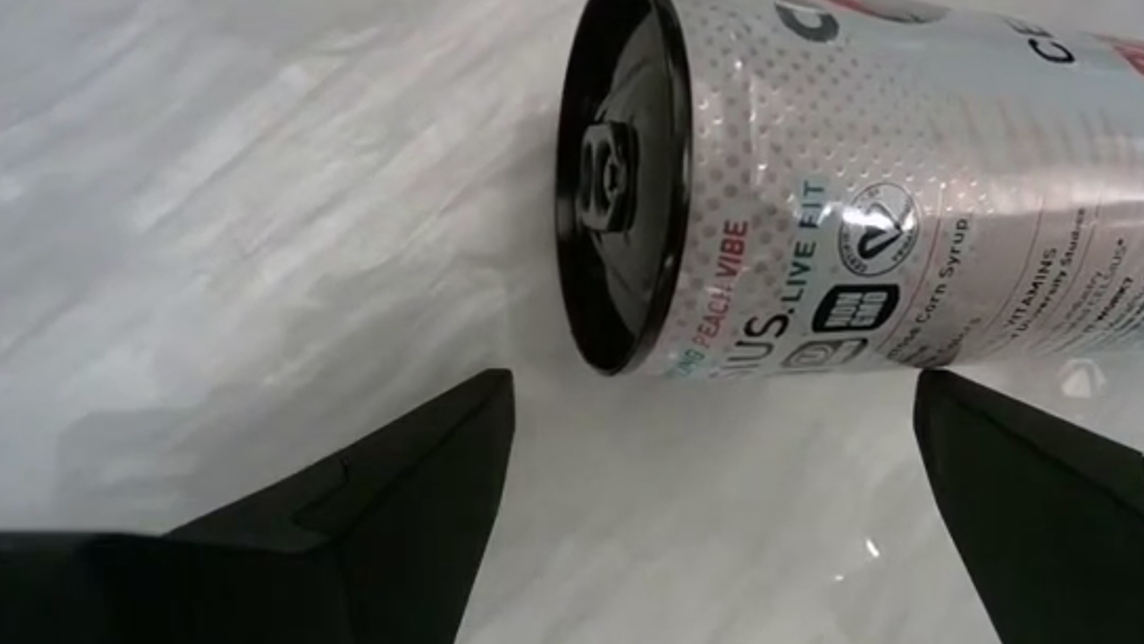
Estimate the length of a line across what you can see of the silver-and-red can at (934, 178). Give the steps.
Real size ~ 5.2 cm
Endpoints: (934, 7), (934, 367)
Apparent size = 367 - 7 = 360 px
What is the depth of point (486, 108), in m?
0.12
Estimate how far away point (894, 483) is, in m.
0.14
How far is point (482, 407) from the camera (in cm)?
9.0
